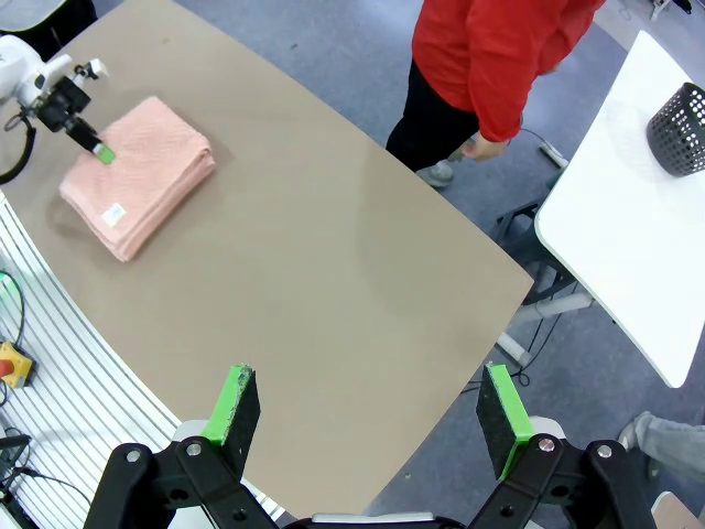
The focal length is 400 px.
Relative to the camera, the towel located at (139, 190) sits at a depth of 23.2 inches.
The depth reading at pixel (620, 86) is 36.1 inches.
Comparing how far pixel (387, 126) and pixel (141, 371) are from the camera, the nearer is pixel (141, 371).
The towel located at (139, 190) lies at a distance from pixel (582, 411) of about 76.6 inches.
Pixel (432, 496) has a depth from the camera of 57.2 inches.
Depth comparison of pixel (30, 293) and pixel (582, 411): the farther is pixel (582, 411).
